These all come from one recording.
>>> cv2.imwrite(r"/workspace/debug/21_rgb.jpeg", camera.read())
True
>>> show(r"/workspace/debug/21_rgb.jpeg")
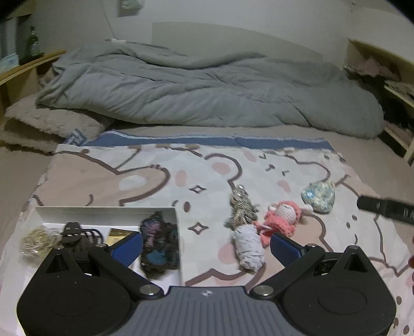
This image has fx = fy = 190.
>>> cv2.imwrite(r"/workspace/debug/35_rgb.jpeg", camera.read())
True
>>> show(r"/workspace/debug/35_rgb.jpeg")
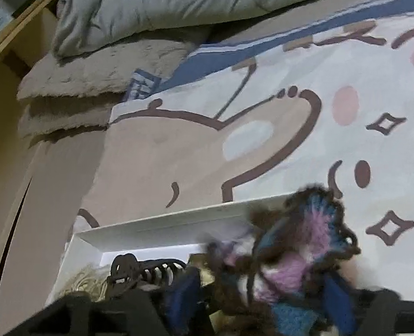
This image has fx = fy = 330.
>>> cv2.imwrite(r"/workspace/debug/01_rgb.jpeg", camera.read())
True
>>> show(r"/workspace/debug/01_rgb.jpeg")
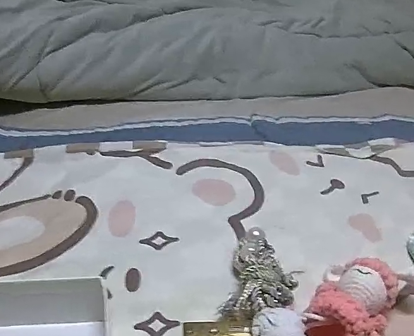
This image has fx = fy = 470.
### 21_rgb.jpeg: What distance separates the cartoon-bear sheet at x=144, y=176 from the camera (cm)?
44.3 centimeters.

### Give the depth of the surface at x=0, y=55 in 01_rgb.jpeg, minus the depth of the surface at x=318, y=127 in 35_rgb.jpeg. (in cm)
33.4 centimeters.

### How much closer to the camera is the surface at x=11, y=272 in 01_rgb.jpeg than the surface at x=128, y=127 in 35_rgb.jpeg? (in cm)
7.9 centimeters.

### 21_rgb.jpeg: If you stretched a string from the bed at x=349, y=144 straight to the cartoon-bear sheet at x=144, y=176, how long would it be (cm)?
88.5 centimeters.

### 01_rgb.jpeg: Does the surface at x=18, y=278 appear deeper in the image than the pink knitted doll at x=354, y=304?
Yep.

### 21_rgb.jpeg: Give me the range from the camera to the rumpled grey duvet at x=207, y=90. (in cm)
67.7 centimeters.

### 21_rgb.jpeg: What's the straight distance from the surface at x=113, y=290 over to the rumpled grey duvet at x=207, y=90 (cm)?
74.8 centimeters.

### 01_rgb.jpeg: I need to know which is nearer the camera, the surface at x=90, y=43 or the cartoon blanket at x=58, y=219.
The cartoon blanket at x=58, y=219.

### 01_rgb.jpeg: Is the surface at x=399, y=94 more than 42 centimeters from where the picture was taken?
Yep.

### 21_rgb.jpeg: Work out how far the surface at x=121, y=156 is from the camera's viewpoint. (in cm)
47.5 centimeters.

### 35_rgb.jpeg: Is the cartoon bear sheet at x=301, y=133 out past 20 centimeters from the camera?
Yep.

